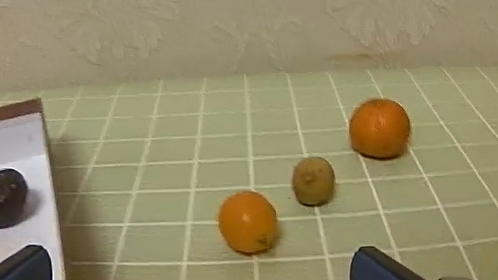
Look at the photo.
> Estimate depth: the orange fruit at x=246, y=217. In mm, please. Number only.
268
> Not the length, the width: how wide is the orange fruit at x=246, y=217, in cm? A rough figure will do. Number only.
3
